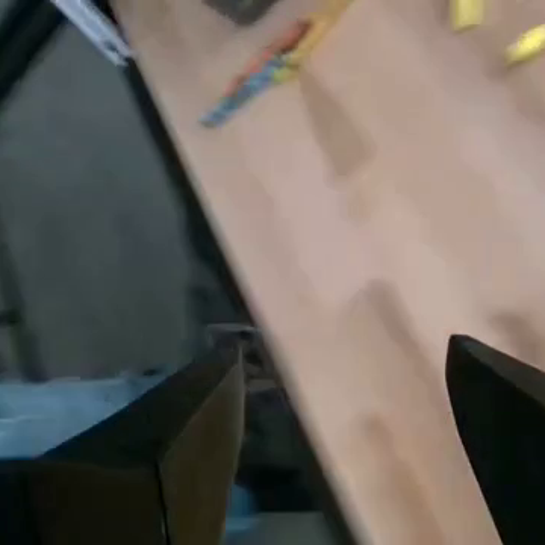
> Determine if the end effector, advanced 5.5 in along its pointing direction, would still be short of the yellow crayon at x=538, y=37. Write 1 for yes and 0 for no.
1
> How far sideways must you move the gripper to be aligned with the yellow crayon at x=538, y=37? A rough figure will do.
5 in right
